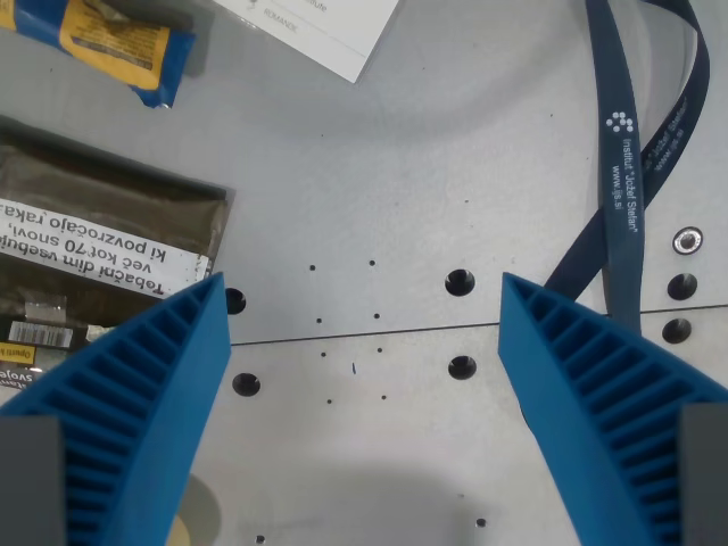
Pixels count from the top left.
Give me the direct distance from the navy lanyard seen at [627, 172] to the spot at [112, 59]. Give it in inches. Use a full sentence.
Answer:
The Euclidean distance from the navy lanyard seen at [627, 172] to the spot at [112, 59] measures 10.7 inches.
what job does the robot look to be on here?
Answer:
possibly picking up tabletop items
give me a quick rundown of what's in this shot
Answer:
A gripper with blue ribbed fingers is over a grey metal surface with drilled holes, with a dark tobacco pouch, a blue and yellow wrapper, a white printed card and a navy lanyard around it.
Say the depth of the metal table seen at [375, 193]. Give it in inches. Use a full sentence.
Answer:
From the lens, the metal table seen at [375, 193] is about 15.5 inches away.
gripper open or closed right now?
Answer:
The gripper is open.
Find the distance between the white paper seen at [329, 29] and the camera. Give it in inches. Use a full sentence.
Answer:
The white paper seen at [329, 29] has a depth from the camera of 14.0 inches.
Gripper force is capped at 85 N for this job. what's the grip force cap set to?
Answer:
The grip force cap is 85 N.
